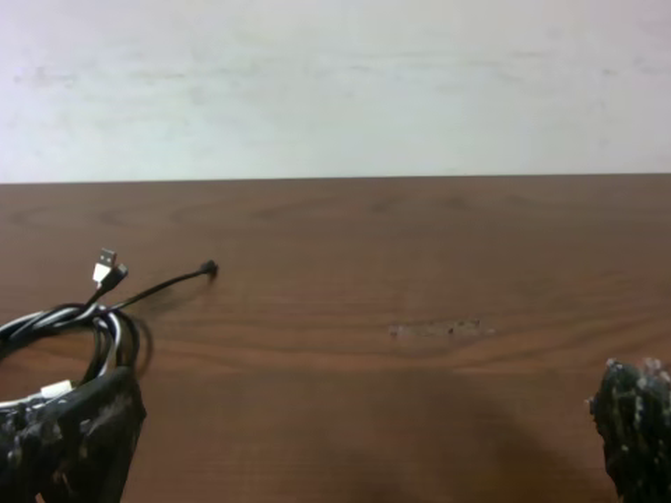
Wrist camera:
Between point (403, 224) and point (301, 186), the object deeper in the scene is point (301, 186).
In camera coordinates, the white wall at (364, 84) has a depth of 55.5 cm.
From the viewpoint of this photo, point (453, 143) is 58.2 cm away.
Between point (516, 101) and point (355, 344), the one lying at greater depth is point (516, 101).
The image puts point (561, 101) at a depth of 54.3 cm.
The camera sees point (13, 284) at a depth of 44.7 cm.
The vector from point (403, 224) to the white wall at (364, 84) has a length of 18.9 cm.
